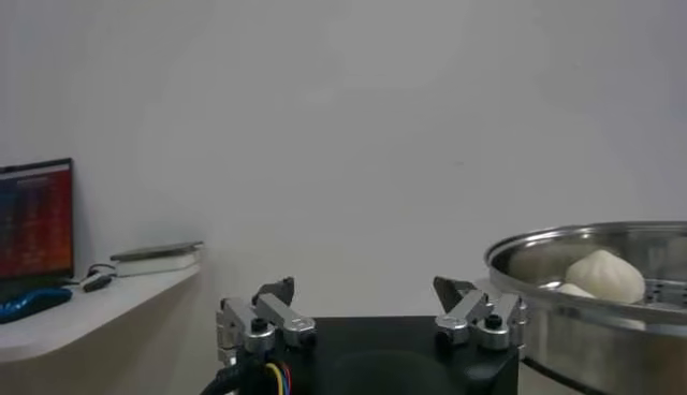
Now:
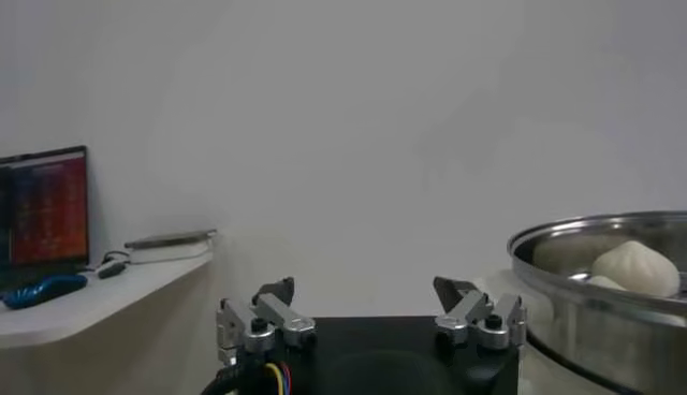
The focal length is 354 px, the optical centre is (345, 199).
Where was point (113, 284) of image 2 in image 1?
[98, 297]
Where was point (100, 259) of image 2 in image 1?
[85, 272]
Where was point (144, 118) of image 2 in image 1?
[132, 131]
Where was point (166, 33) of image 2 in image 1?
[155, 48]
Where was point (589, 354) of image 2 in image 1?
[559, 358]
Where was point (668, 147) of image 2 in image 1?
[636, 160]
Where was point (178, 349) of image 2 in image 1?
[164, 362]
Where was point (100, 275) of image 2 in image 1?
[85, 288]
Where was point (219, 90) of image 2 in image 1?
[207, 104]
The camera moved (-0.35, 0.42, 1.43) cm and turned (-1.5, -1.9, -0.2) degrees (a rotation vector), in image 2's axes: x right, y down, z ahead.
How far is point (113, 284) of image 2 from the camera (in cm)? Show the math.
Same point in image 1: (98, 297)
Lens distortion: small
Corrected for the turn = (98, 297) rotated by (1.5, 1.9, 0.2) degrees = (116, 284)
Shift in x = 116 − 113 = 3 px, too small to triangulate
Depth by eye ≈ 53.0 cm
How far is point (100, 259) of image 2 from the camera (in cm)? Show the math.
Same point in image 1: (85, 272)
Lens distortion: small
Corrected for the turn = (85, 272) rotated by (1.5, 1.9, 0.2) degrees = (104, 260)
Shift in x = 104 − 100 = 4 px, too small to triangulate
Depth by eye ≈ 74.7 cm
